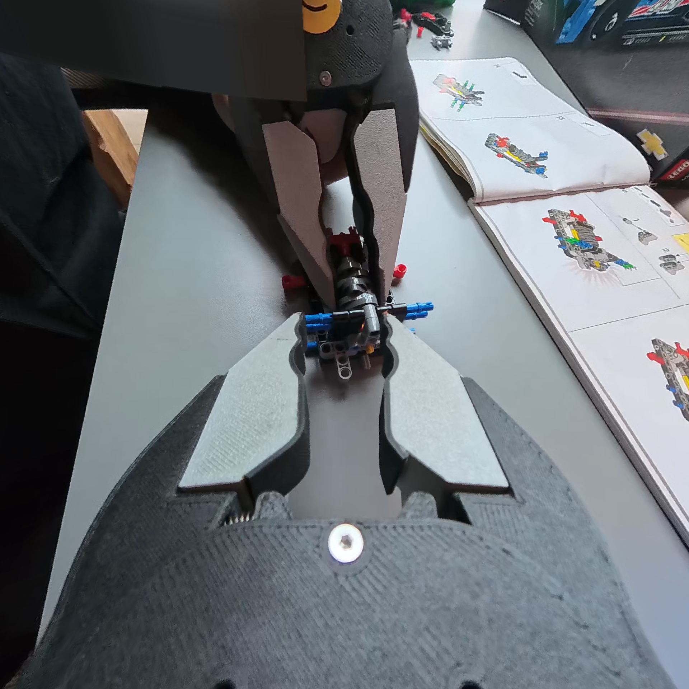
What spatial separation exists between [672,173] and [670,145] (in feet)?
0.08

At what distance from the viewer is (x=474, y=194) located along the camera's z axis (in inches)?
9.66

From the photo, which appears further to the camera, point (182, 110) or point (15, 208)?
point (182, 110)

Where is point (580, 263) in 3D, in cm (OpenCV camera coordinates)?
(18.7, -6.4, 22.9)

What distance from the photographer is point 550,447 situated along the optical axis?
168 millimetres

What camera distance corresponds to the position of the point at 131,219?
8.51 inches

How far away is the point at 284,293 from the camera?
0.654ft

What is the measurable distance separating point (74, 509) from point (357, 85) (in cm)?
24.4

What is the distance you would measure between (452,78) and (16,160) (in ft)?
1.40

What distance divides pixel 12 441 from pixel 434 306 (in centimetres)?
26.5

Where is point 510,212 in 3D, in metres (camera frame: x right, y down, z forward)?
(0.143, -0.114, 0.249)

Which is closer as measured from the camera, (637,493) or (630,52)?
(637,493)

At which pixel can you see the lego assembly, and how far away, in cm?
(352, 328), 15.9 cm

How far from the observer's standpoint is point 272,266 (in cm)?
20.9

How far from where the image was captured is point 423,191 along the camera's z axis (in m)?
0.26

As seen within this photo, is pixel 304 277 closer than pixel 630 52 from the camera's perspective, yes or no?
Yes

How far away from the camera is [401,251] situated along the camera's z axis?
0.738ft

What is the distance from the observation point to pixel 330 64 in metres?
0.14
